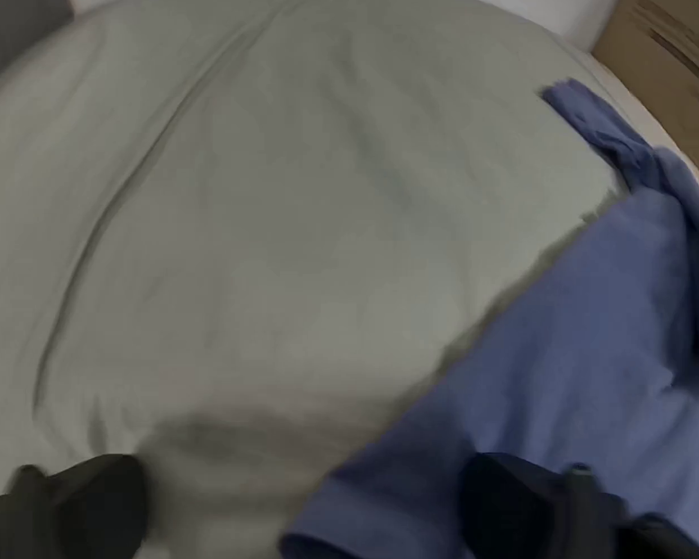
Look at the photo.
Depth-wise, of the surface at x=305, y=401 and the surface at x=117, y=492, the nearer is the surface at x=117, y=492.
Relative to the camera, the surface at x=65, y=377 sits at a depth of 8.0 centimetres.
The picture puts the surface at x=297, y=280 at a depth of 11.0 centimetres.
